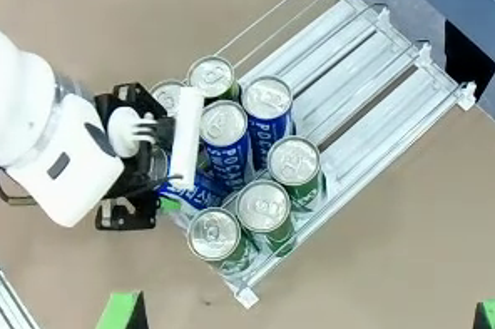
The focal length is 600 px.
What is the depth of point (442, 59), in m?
1.751
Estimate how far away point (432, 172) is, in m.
0.711
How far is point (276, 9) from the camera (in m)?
0.812
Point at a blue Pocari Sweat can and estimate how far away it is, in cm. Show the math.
Pixel: (265, 99)
Edges: (248, 123), (291, 123)
Apparent span = 291 − 248 = 43 px
Actual span ≈ 4.5 cm
Depth = focal length × actual span ÷ apparent span = 600 × 4.5 ÷ 43 = 62.8 cm
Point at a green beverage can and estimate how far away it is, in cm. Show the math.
Pixel: (218, 237)
Edges: (206, 261), (238, 220)
Apparent span = √((238 − 206)² + (261 − 220)²) = 52 px
Actual span ≈ 4.9 cm
Depth = focal length × actual span ÷ apparent span = 600 × 4.9 ÷ 52 = 56.5 cm
